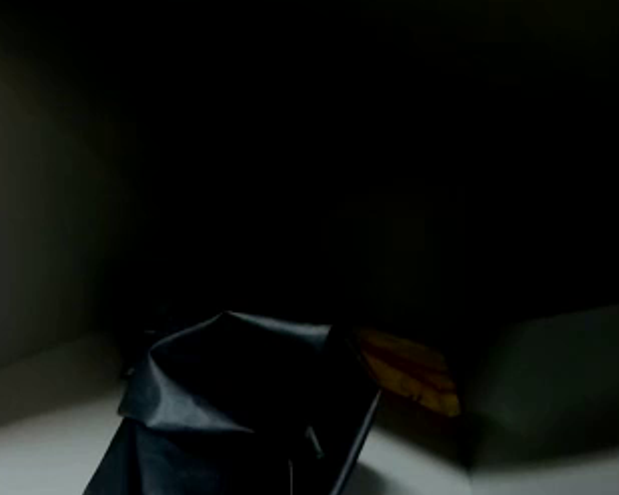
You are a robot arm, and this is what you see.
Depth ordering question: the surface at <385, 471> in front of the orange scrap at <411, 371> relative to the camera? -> Yes
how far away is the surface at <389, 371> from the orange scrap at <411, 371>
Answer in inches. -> 0.8 inches
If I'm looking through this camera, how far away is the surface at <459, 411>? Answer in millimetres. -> 238 millimetres
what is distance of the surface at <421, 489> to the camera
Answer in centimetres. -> 14.8 centimetres
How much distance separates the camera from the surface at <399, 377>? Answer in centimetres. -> 25.8 centimetres
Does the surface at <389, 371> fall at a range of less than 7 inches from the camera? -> No
